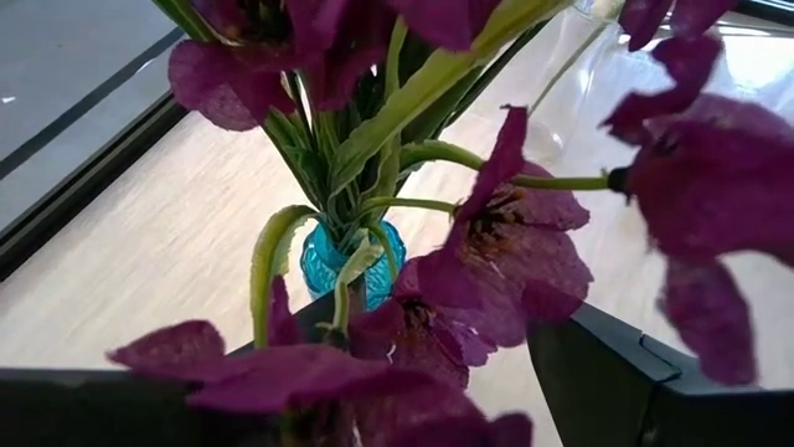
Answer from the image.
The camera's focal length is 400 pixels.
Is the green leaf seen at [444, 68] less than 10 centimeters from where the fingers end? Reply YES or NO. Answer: YES
